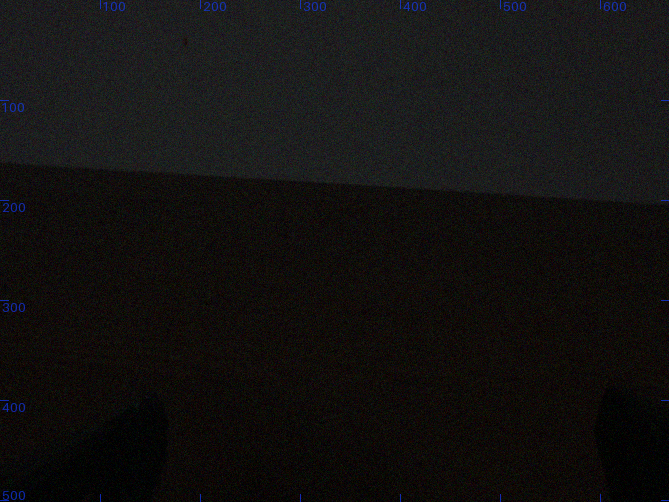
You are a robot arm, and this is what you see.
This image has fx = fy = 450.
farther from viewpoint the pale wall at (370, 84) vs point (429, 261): the pale wall at (370, 84)
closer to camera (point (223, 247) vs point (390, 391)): point (390, 391)
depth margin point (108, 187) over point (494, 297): 0.17 metres
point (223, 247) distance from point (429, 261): 0.21 metres
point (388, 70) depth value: 0.55 metres
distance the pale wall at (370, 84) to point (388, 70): 0.03 metres
